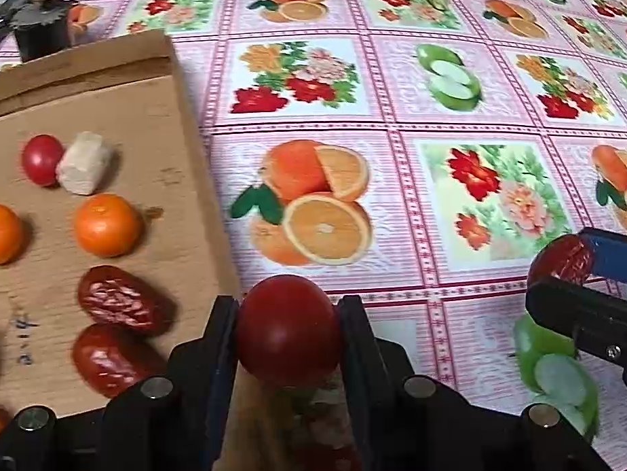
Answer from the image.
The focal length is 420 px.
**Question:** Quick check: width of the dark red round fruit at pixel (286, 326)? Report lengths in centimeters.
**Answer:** 2.7

